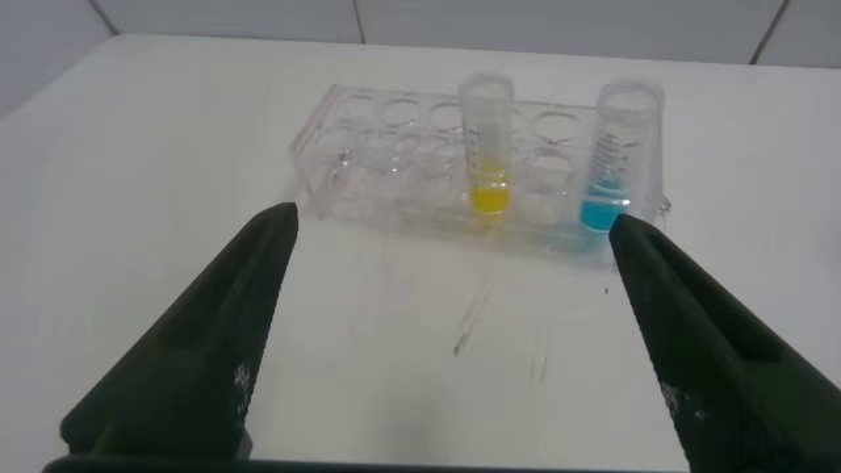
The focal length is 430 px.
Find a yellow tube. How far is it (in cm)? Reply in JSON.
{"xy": [488, 145], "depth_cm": 26.2}
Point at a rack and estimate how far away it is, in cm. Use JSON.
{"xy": [394, 158], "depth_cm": 35.2}
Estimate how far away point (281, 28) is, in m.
0.512
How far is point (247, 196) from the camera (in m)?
0.378
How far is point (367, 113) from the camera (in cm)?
41.1
